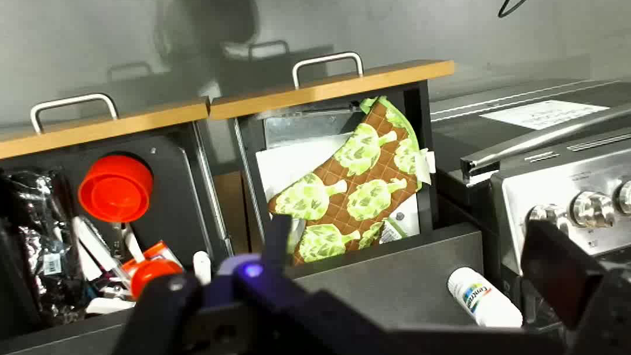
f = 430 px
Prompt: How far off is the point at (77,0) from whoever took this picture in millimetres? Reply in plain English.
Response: Roughly 1087 mm from the viewpoint.

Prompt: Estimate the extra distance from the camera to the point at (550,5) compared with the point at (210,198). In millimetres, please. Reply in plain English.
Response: The point at (550,5) is farther by 624 mm.

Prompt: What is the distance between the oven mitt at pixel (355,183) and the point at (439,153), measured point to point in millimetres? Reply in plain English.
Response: approx 276 mm

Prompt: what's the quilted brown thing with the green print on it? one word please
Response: mitt

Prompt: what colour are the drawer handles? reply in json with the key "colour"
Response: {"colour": "silver"}

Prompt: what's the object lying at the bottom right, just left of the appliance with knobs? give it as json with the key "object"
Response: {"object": "white bottle"}

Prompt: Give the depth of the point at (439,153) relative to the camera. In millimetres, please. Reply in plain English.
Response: Its depth is about 857 mm.

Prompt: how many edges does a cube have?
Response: 12 edges

